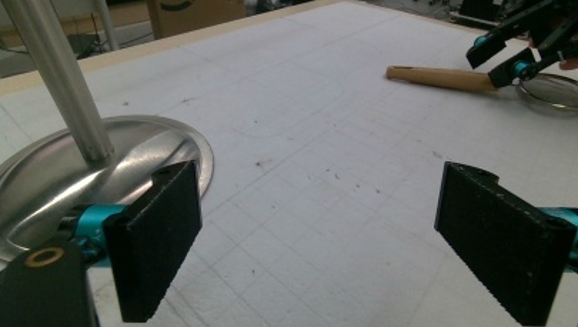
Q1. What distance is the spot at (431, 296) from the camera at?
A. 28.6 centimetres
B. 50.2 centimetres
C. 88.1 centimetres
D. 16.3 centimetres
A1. D

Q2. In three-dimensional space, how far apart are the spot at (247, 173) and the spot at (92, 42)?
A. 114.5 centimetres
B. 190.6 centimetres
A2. B

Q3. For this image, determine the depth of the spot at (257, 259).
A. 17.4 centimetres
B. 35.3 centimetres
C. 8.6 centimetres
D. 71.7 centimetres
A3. A

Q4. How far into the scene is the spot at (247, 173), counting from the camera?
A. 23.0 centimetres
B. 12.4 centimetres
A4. A

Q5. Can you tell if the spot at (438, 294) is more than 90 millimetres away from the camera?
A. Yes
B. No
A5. A

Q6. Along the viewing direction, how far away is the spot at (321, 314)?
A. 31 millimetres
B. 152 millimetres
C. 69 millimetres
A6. B

